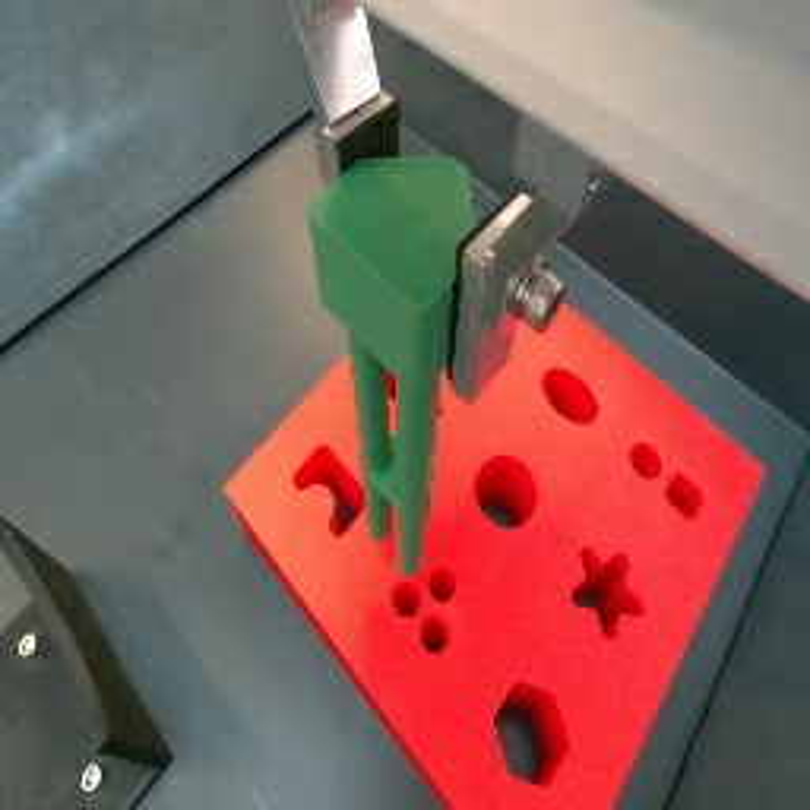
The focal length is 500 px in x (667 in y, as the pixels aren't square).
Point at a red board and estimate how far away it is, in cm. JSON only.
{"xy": [621, 507], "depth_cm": 28.4}
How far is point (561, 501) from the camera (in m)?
0.29
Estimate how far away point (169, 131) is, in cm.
44.8
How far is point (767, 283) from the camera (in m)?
0.34
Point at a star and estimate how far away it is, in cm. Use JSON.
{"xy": [602, 590], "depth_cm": 29.5}
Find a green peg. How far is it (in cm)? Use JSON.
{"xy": [387, 235], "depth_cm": 13.1}
